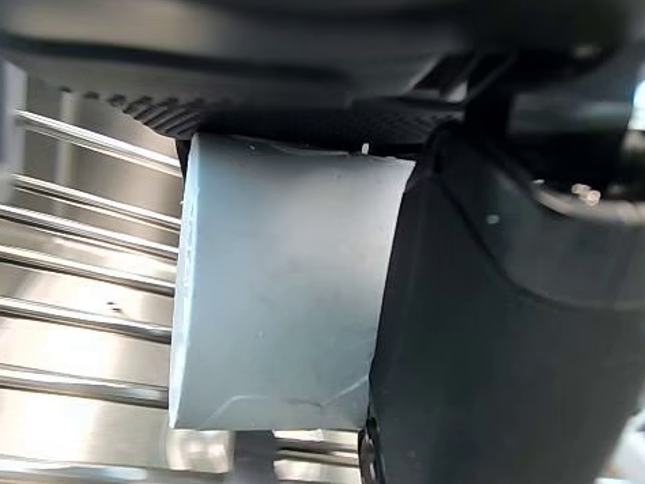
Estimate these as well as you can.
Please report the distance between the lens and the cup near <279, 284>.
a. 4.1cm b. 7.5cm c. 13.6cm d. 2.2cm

b

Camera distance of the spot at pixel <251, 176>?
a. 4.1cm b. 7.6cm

b

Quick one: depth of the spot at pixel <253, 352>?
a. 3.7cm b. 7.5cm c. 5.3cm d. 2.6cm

b

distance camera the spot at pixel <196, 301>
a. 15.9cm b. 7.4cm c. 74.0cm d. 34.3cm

b

